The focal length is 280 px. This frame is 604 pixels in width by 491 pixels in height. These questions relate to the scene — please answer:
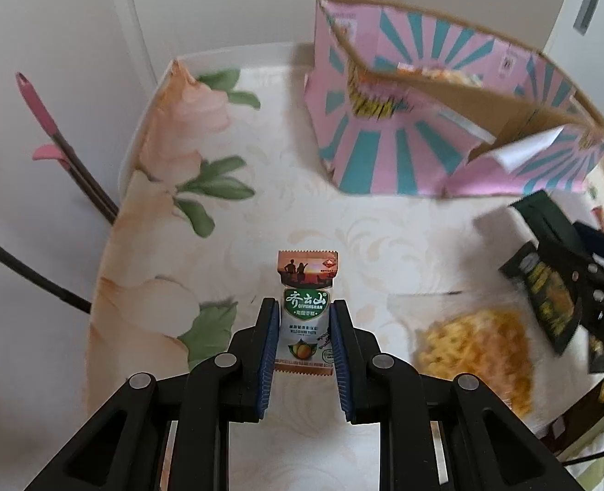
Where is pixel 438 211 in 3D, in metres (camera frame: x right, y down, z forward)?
(0.106, -0.026, 0.201)

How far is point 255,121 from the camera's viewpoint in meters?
0.242

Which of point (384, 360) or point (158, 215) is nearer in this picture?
point (384, 360)

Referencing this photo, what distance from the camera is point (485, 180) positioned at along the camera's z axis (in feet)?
0.626

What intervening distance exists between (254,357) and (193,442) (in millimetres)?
36

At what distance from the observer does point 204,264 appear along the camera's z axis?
17.8cm

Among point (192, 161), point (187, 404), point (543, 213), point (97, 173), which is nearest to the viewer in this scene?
point (187, 404)

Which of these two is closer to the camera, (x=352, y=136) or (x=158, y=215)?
(x=352, y=136)

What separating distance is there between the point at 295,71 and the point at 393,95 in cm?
20.0

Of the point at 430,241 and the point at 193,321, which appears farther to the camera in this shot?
the point at 430,241

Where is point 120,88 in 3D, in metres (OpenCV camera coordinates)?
(-0.686, -0.581, 0.777)

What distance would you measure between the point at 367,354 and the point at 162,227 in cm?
16.9

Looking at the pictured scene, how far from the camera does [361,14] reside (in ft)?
0.666

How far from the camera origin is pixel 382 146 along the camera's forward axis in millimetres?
160

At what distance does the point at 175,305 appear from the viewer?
165mm

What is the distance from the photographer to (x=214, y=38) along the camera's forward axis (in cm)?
84.8

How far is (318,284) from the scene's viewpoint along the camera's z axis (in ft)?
0.413

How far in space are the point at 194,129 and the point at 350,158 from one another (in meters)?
0.156

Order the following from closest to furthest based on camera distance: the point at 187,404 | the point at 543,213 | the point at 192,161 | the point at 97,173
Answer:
the point at 187,404
the point at 543,213
the point at 192,161
the point at 97,173

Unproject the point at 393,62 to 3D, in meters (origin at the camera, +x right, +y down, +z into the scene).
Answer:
(0.100, -0.200, 0.252)

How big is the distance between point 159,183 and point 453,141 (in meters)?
0.220

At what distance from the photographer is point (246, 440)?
0.129 m

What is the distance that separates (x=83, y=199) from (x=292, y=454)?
2.741 ft
